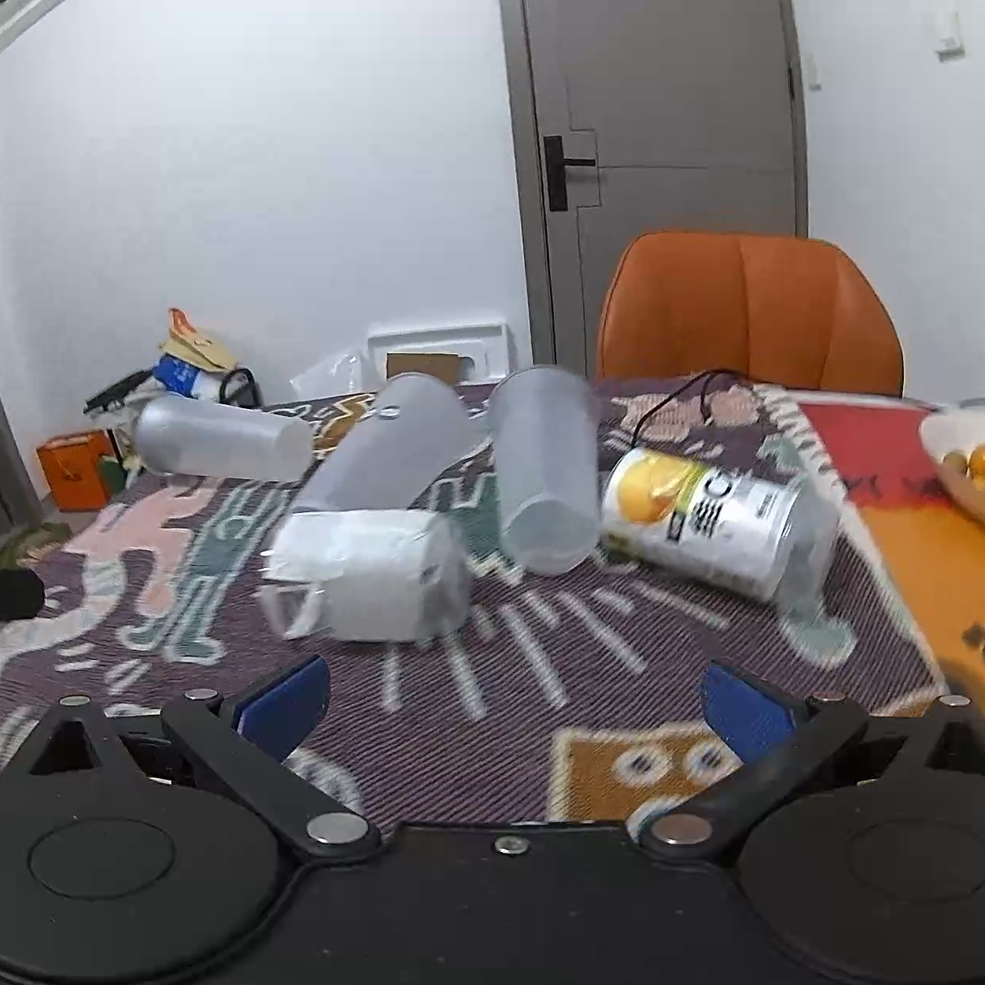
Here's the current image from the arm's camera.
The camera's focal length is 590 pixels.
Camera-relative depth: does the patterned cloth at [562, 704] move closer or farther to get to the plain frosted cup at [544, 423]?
farther
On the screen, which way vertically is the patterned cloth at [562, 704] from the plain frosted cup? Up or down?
down
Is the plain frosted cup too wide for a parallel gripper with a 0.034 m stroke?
Yes.
